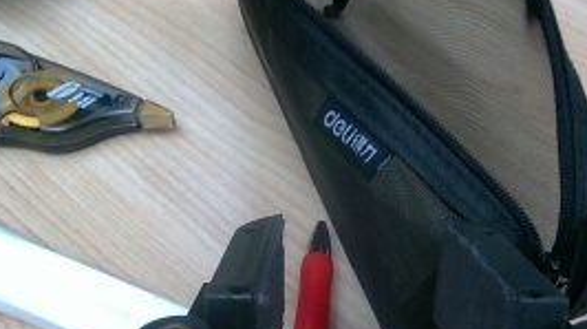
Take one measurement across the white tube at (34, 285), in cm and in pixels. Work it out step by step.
Physical size ≈ 2.1 cm
Edge pixels: (21, 318), (48, 251)
Size in pixels = √((48 − 21)² + (318 − 251)²) = 72 px
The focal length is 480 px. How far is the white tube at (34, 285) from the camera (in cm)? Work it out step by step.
Depth = focal length × physical size ÷ size in pixels = 480 × 2.1 ÷ 72 = 14.0 cm
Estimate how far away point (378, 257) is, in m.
0.14
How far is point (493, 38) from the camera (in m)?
0.27
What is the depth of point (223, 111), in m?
0.21
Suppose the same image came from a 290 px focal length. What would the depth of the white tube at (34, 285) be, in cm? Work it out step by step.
Depth = focal length × physical size ÷ size in pixels = 290 × 2.1 ÷ 72 = 8.5 cm
